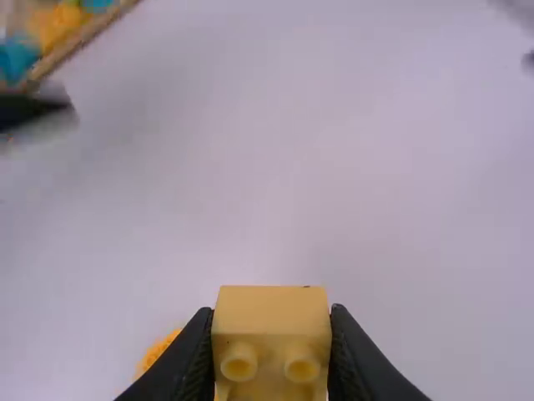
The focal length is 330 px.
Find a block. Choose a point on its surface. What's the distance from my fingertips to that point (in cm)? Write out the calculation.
Where the fingertips would meet: at (270, 324), depth ≈ 9.5 cm
Block: at (271, 332), depth ≈ 8.2 cm
Forward = object depth - fingertip depth = 8.2 - 9.5 = -1.3 cm
Right of the fingertips ≈ 0.0 cm
Down from the fingertips ≈ -0.3 cm
Total distance = √(forward² + right² + down²) = √((-1.3)² + 0.0² + (-0.3)²) = 1.3 cm
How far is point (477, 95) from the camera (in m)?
0.282
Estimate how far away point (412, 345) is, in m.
0.250
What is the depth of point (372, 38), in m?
0.305
